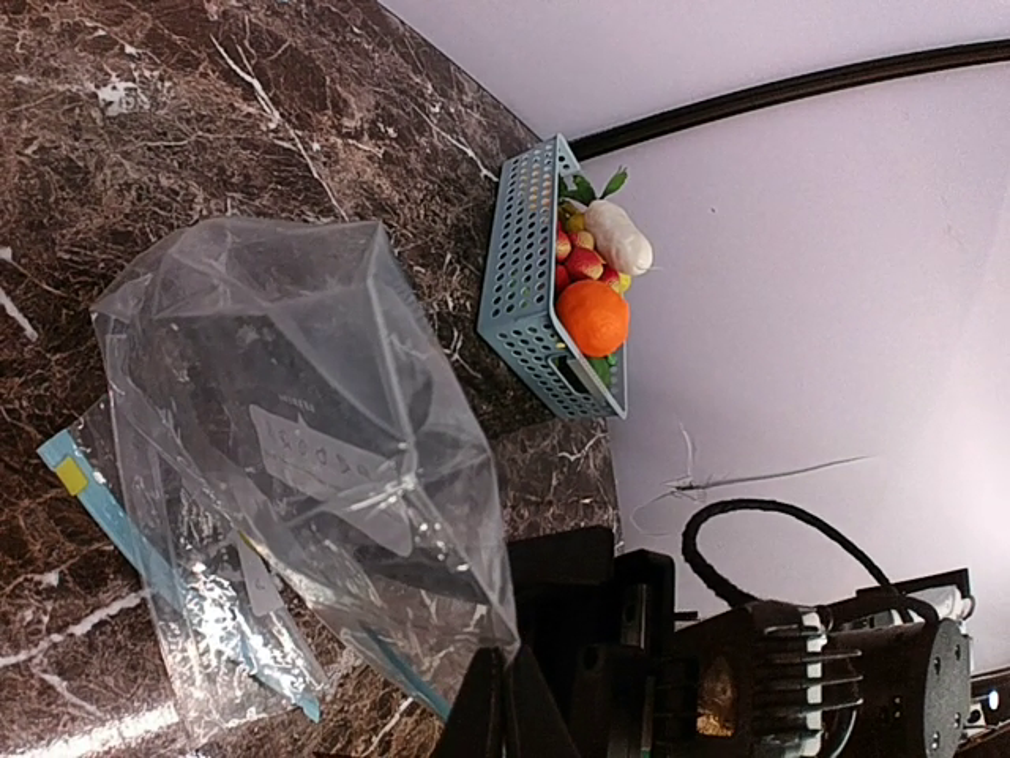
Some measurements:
The orange ball at column 594, row 315 lies at roughly 48.2cm from the camera.
Side to side, the width of the orange ball at column 594, row 315 is about 6.1cm.
